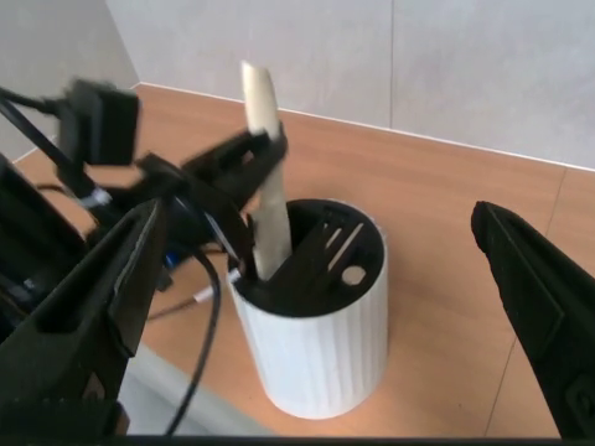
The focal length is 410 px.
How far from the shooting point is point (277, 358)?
15.05 inches

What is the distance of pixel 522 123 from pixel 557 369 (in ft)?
2.31

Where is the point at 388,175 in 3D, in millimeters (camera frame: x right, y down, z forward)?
(169, -89, 762)

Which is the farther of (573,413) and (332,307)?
(332,307)

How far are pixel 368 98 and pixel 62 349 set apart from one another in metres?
0.82

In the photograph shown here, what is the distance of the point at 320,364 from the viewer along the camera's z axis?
377mm

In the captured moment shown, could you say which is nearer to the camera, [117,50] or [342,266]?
[342,266]

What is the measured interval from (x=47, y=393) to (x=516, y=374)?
519 millimetres

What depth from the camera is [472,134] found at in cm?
74.7

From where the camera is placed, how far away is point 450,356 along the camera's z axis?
0.49m

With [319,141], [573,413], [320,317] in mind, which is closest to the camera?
[573,413]

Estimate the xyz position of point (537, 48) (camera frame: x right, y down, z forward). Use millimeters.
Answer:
(353, -257, 600)

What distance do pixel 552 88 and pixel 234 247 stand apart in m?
0.58

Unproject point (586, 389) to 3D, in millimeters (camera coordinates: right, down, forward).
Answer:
(57, 33, 81)

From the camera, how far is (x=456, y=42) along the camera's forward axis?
0.66m

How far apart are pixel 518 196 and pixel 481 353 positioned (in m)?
0.31

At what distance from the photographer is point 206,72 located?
40.67 inches

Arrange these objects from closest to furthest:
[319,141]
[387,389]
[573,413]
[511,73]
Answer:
1. [573,413]
2. [387,389]
3. [511,73]
4. [319,141]

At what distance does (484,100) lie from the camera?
69.5cm

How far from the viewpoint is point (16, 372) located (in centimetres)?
6.8

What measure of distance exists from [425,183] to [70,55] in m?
0.89

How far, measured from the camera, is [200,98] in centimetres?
107.4
